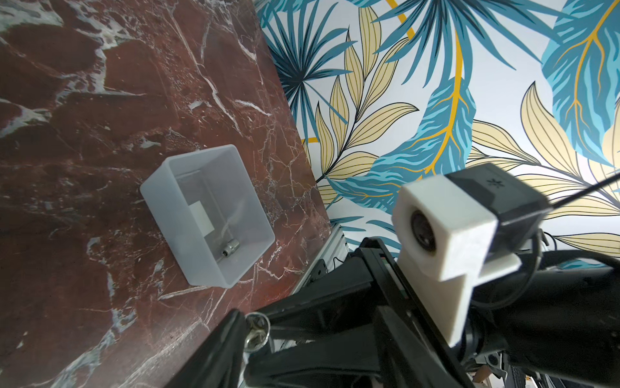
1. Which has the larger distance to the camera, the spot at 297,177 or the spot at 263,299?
The spot at 297,177
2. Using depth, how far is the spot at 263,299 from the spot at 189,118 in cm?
30 cm
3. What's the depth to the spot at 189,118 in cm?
34 cm
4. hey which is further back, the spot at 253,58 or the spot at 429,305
The spot at 253,58
